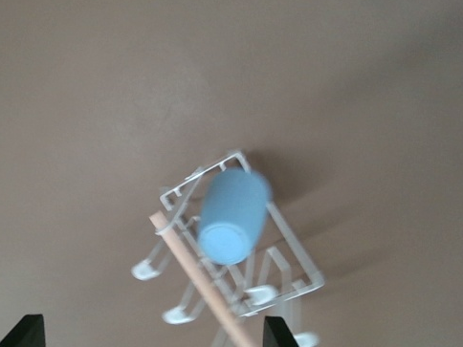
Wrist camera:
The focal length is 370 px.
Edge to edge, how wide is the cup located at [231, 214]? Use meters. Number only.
0.07

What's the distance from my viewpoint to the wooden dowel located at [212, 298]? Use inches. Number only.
15

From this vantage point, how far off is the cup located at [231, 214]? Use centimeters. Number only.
37

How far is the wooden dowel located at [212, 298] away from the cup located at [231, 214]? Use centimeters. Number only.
9

